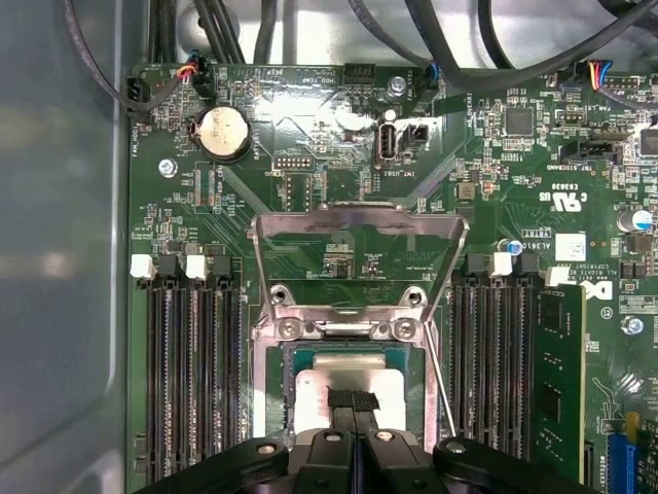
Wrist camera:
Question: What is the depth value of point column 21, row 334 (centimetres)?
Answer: Close to 11.4 centimetres.

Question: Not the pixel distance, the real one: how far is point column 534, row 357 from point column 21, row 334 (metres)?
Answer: It comes to 0.180 metres.

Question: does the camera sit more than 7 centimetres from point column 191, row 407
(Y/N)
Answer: Y

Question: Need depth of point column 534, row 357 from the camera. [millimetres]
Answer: Its depth is about 166 millimetres.

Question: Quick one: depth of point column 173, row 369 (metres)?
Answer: Point column 173, row 369 sits about 0.167 metres away.

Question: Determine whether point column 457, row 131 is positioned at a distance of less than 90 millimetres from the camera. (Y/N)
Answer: N

